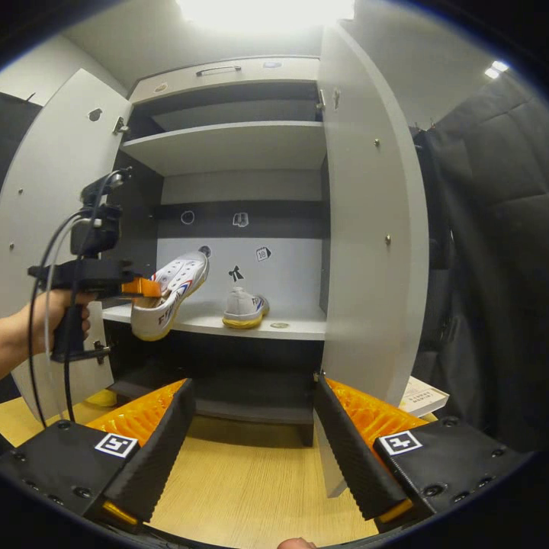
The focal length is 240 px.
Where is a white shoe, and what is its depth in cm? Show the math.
Location: (248, 307)
Opposite edges: (226, 303), (262, 318)
Apparent size = sqrt((262 - 226)**2 + (318 - 303)**2) = 39 px
Real size ~ 6.7 cm
Depth = focal length * real size / apparent size = 240 * 6.7 / 39 = 41.2 cm
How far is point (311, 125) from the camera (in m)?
0.394
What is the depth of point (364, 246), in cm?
22.5
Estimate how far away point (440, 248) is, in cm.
80.5
